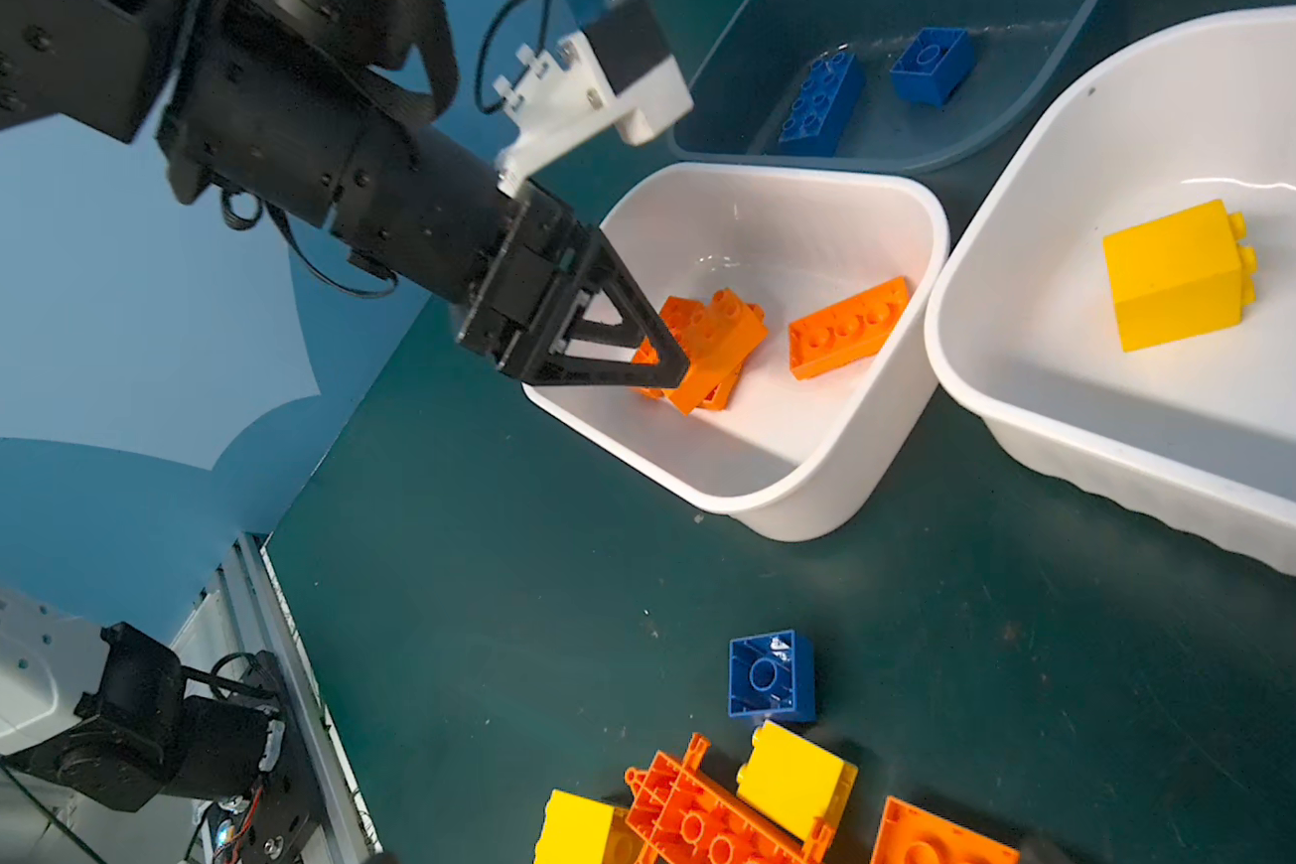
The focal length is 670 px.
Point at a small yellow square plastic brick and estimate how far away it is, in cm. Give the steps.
Location: (1181, 269)
Edges: (1168, 216), (1197, 333)
Apparent span = sqrt((1197 - 1168)^2 + (333 - 216)^2) = 121 px
Physical span: about 4.3 cm
Depth = focal length * physical span / apparent span = 670 * 4.3 / 121 = 23.8 cm
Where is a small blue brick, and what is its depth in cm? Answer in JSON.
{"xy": [930, 71], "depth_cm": 37.6}
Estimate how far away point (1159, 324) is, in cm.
26.0
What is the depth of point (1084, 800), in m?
0.221
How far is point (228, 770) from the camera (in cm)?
46.8
